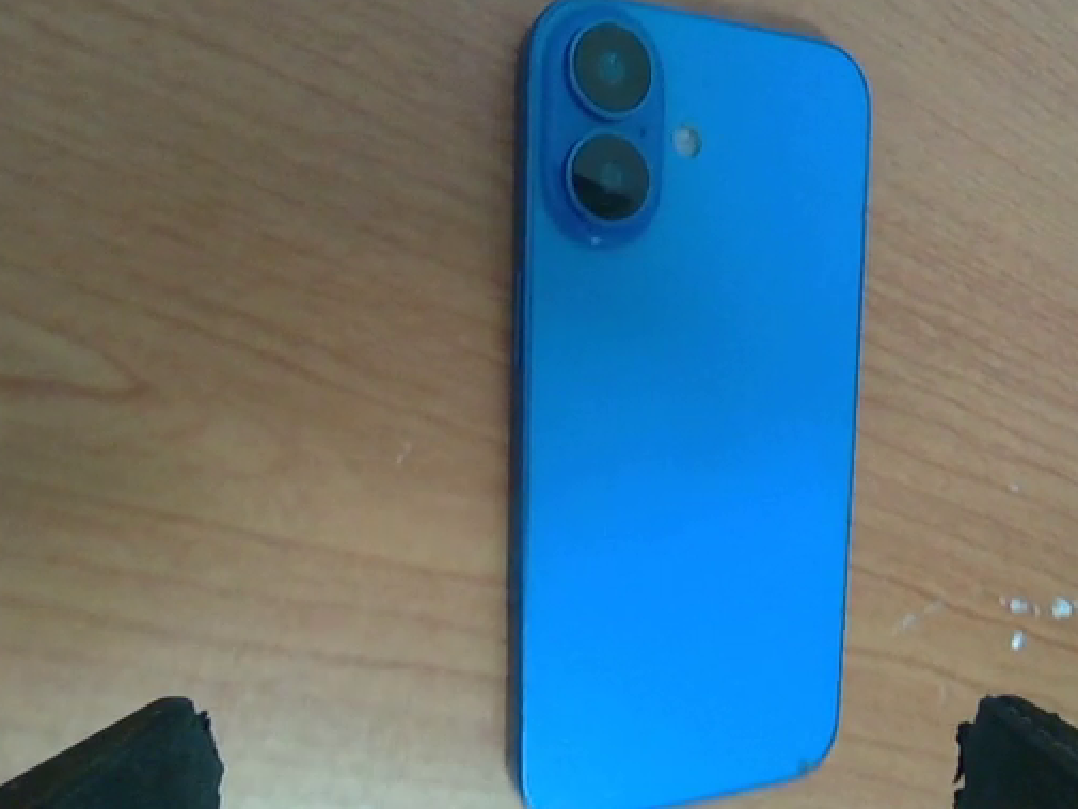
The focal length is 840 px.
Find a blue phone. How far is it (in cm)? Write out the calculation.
Location: (686, 400)
Edges: (671, 807), (698, 15)
Apparent span = √((698 - 671)² + (807 - 15)²) = 792 px
True span ≈ 14.6 cm
Distance from the camera = focal length · true span / apparent span = 840 · 14.6 / 792 = 15.5 cm
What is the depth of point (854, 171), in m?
0.162
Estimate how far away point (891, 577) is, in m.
0.186
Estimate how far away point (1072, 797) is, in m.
0.073
